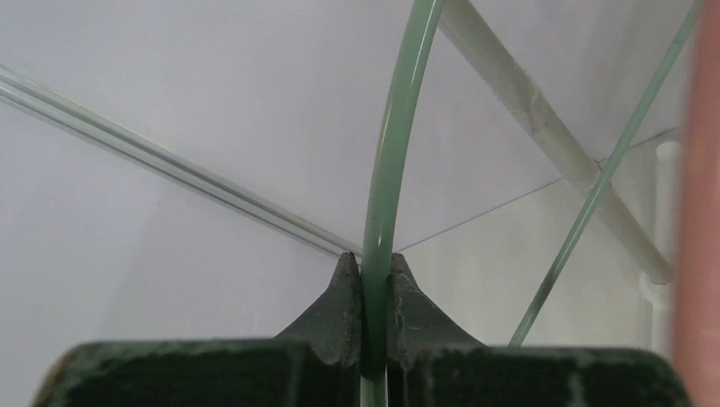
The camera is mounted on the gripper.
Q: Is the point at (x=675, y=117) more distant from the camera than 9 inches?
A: Yes.
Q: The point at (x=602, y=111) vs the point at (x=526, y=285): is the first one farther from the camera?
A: No.
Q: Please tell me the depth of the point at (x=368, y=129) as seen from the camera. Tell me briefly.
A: Estimated at 23.3 inches.
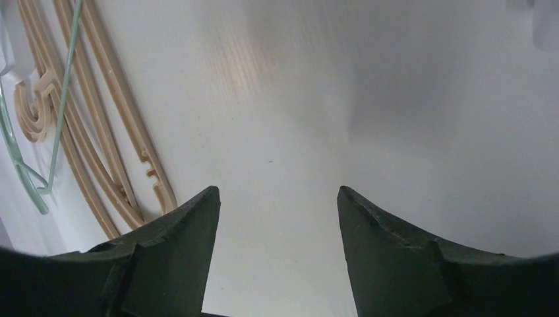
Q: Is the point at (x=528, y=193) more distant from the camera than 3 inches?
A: Yes.
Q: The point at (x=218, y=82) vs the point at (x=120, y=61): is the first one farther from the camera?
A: No.
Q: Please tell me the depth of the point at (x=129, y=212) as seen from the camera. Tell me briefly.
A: Estimated at 11.7 inches.
